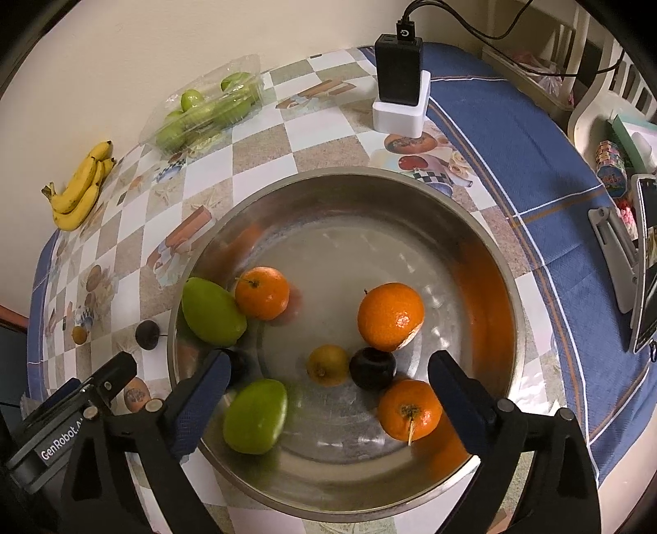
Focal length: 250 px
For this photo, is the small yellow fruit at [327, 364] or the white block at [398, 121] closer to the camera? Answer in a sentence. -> Between the small yellow fruit at [327, 364] and the white block at [398, 121], the one more in the foreground is the small yellow fruit.
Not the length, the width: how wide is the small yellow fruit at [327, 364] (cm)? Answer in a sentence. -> The width across the small yellow fruit at [327, 364] works out to 2.6 centimetres.
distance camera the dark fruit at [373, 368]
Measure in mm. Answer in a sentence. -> From the viewpoint of this photo, the dark fruit at [373, 368] is 134 millimetres away.
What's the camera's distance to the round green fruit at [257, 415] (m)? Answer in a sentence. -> The round green fruit at [257, 415] is at a depth of 0.131 metres.
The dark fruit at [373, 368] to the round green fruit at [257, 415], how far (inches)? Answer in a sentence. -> The real-world distance between the dark fruit at [373, 368] and the round green fruit at [257, 415] is approximately 2.9 inches.
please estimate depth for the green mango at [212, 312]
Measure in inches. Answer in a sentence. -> Relative to the camera, the green mango at [212, 312] sits at a depth of 5.8 inches.
